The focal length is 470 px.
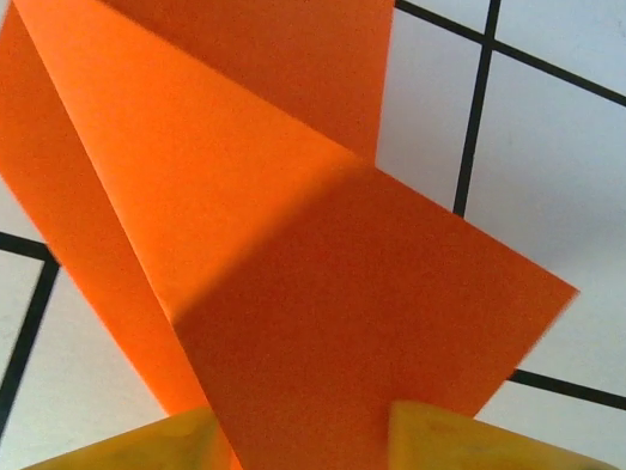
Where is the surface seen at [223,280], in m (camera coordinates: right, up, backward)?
(-0.017, -0.009, -0.088)

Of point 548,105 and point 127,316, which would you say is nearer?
point 127,316

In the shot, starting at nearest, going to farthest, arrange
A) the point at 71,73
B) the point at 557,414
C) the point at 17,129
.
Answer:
the point at 71,73 → the point at 17,129 → the point at 557,414

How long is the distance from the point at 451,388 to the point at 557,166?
0.299ft

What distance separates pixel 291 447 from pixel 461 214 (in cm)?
8.3

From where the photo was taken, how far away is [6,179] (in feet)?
0.351

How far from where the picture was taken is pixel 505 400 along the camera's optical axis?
5.26 inches

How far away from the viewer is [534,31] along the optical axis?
16.1 cm

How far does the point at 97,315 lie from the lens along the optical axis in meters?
0.107

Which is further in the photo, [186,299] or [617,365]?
[617,365]

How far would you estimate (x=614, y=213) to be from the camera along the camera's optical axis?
0.157 metres

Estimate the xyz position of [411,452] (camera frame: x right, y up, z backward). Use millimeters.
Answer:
(16, -36, -77)

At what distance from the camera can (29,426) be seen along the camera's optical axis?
0.326ft

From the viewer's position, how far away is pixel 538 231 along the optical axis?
14.7cm

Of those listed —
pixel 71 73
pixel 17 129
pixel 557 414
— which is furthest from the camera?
pixel 557 414

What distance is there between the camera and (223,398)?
0.292 ft

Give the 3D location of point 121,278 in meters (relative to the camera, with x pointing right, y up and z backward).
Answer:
(-0.045, -0.010, -0.109)

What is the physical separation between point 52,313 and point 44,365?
12 millimetres

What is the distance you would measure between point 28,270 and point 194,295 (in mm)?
47

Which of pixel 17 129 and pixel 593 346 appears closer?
pixel 17 129

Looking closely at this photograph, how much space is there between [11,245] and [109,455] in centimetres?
6.0

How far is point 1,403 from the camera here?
0.324ft

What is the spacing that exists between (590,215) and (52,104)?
0.158 meters
